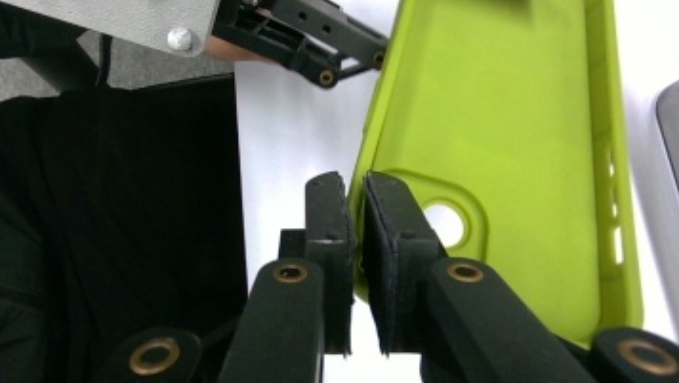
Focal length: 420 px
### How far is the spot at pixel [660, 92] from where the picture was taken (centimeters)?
25.0 cm or so.

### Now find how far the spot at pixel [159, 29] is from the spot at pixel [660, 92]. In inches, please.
approx 10.8 in

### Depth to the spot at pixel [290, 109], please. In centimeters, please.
Looks like 25.6 cm.

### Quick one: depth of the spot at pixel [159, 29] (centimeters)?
About 11.9 cm from the camera.

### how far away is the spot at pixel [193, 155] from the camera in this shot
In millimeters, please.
I'd estimate 356 mm.

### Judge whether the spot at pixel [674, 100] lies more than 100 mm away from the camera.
yes

